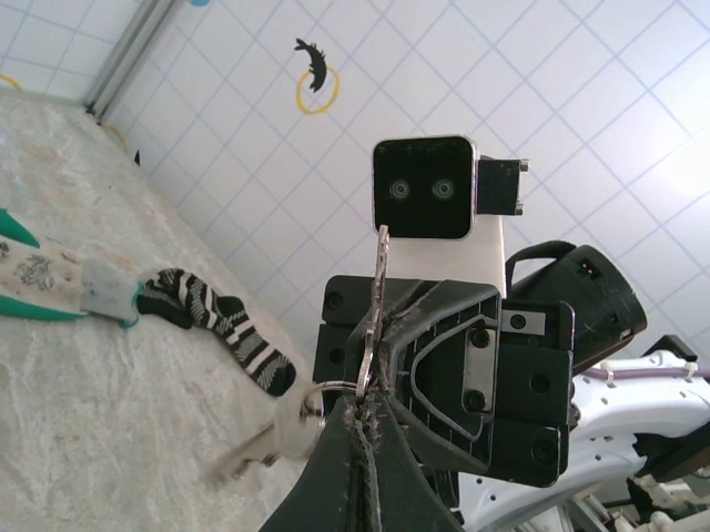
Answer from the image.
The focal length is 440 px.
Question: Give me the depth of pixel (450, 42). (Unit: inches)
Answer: Roughly 25.0 inches.

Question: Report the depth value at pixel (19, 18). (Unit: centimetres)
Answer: Approximately 58.8 centimetres.

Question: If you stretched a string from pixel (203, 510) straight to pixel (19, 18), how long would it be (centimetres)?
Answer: 67.4 centimetres or so.

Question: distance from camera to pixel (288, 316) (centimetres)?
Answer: Somewhere near 79.3 centimetres.

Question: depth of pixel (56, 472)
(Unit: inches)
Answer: Looks like 13.3 inches.

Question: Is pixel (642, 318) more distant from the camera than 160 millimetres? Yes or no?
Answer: yes

